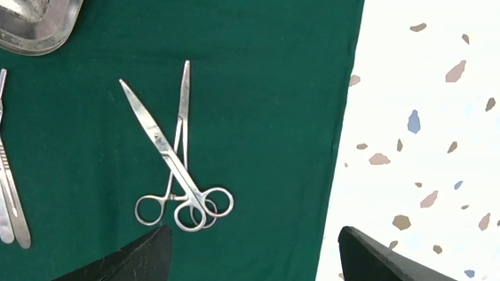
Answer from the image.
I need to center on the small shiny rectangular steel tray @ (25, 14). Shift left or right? Left, judging by the image.
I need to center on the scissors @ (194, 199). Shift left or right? Left, judging by the image.
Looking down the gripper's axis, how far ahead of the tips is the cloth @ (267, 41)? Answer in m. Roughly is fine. 0.18 m along the approach axis.
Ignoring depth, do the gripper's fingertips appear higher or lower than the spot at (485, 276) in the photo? The gripper's fingertips are higher in the photo.
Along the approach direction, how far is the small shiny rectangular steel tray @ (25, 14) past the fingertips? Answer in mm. That'd be 162 mm.
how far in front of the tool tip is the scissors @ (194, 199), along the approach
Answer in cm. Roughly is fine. Approximately 11 cm.
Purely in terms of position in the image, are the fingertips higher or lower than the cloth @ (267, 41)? In the image, the fingertips appear lower than the cloth @ (267, 41).
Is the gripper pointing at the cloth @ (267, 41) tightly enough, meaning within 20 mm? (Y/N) Y
